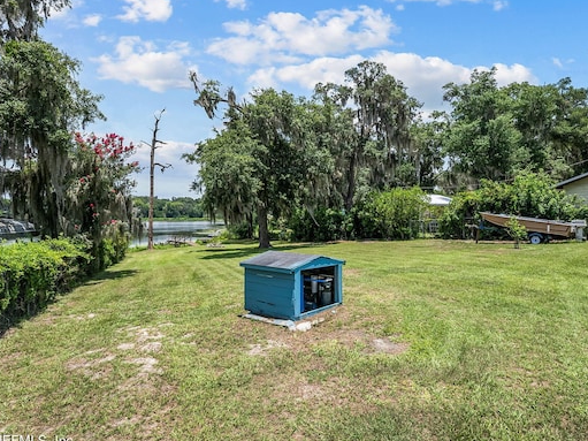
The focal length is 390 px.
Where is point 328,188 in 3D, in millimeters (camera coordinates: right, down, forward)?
(1977, -1820, 21722)

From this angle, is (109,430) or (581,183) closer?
(109,430)

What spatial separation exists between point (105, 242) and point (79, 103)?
4.98 meters

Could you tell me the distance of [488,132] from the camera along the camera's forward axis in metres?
25.3

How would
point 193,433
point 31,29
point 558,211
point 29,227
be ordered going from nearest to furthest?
point 193,433
point 29,227
point 31,29
point 558,211

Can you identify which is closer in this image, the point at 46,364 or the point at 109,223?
the point at 46,364

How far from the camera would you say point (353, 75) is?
23.9 metres

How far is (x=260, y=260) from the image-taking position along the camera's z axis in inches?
242

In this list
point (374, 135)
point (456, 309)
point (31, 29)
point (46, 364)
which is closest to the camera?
point (46, 364)

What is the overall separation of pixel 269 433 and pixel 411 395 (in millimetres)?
1319

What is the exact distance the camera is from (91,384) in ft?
13.2

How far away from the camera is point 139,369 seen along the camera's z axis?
4.33m

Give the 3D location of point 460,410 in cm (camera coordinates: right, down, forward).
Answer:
(138, 157, 315)

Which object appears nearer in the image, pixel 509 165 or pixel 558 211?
pixel 558 211

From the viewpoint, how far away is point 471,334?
4879mm

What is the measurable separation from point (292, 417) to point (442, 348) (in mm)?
2163

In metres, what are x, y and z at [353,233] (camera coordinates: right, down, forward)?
(3.85, 0.80, 24.56)

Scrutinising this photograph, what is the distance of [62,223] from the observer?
1071cm

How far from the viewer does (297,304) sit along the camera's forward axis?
18.6 feet

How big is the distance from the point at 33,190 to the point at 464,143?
24607mm

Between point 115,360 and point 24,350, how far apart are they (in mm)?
1510

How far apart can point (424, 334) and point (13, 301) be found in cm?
615

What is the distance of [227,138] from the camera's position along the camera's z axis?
18.4m
